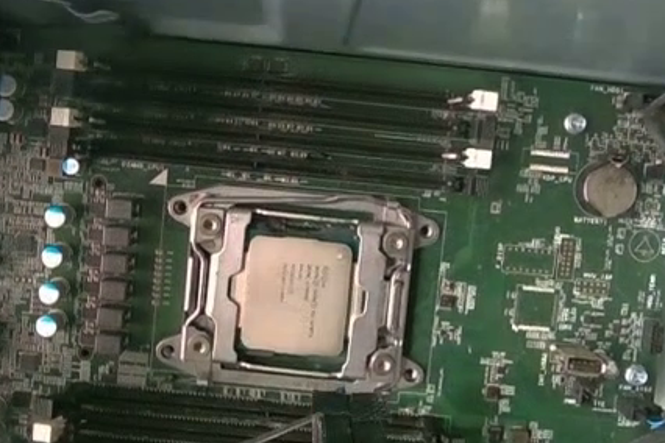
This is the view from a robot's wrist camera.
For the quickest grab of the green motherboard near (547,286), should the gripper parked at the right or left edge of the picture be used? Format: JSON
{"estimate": "right"}
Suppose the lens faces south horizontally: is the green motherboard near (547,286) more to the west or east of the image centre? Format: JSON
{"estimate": "west"}
